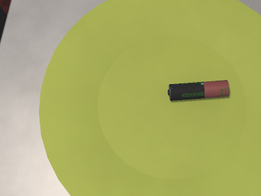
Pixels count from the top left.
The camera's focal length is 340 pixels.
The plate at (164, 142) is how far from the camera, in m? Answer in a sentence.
From the lens, the plate at (164, 142) is about 0.286 meters away.
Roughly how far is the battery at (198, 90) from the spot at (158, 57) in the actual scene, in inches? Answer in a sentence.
A string stretched from the battery at (198, 90) to the spot at (158, 57) would measure 2.0 inches.
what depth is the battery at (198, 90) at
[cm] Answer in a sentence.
The estimated depth of the battery at (198, 90) from the camera is 28.3 centimeters.
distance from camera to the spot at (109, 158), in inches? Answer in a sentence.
In this image, the depth of the spot at (109, 158) is roughly 11.1 inches.
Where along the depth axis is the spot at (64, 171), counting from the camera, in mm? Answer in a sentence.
The spot at (64, 171) has a depth from the camera of 273 millimeters.
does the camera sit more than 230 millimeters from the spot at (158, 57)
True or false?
True
